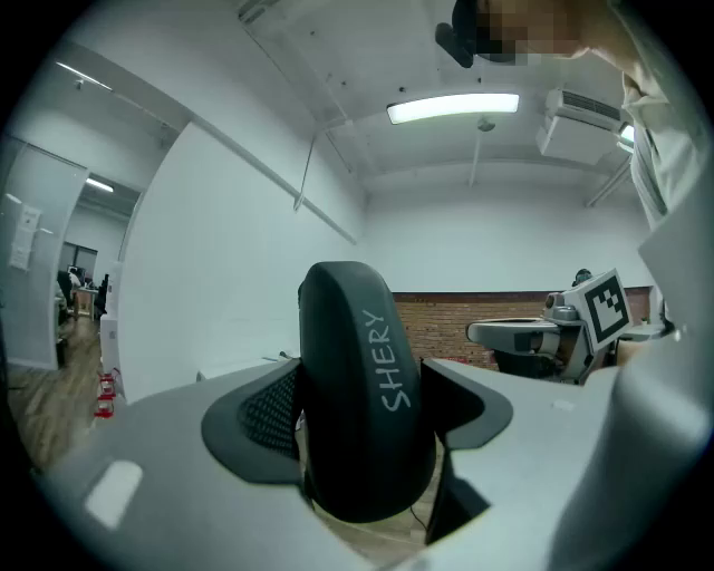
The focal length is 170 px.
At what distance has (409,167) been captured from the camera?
1953 millimetres

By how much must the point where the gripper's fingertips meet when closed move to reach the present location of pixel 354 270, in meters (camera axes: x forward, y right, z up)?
(0.009, -0.011, 0.064)

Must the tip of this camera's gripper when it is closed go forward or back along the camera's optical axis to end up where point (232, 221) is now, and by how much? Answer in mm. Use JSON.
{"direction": "forward", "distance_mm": 737}

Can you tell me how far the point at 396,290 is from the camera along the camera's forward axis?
227.0 centimetres

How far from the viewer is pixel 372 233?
2499 mm

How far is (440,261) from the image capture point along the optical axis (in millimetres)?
2080

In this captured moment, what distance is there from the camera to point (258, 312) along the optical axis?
1.041 meters

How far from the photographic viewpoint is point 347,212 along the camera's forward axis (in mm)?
2065

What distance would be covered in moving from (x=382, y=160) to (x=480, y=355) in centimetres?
297.1

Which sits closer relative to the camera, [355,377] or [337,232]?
[355,377]

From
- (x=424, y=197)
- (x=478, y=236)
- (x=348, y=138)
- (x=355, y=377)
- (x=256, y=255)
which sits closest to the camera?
(x=355, y=377)

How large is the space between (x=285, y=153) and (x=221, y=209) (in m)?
0.724

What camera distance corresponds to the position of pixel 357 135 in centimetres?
156.9

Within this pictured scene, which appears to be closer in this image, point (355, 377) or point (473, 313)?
point (355, 377)

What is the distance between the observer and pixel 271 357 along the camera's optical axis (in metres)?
1.118

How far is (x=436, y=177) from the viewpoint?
2060mm

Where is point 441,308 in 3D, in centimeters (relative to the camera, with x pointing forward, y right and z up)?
(215.5, 112.8, -32.5)

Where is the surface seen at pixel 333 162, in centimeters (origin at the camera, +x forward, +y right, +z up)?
(170.2, -29.8, 143.1)

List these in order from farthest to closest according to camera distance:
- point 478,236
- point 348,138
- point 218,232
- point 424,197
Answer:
point 424,197 > point 478,236 > point 348,138 > point 218,232

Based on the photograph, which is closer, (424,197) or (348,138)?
(348,138)

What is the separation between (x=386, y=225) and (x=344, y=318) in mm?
2531

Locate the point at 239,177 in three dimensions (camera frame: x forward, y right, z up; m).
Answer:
(0.840, -0.764, 0.686)

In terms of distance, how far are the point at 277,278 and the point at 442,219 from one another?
2.183 meters

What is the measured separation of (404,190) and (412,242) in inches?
35.79

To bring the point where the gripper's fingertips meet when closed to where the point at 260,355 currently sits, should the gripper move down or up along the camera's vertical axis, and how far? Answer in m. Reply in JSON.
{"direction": "down", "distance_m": 0.440}

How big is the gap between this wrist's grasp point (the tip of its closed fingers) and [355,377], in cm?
2.2

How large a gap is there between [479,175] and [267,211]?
8.804ft
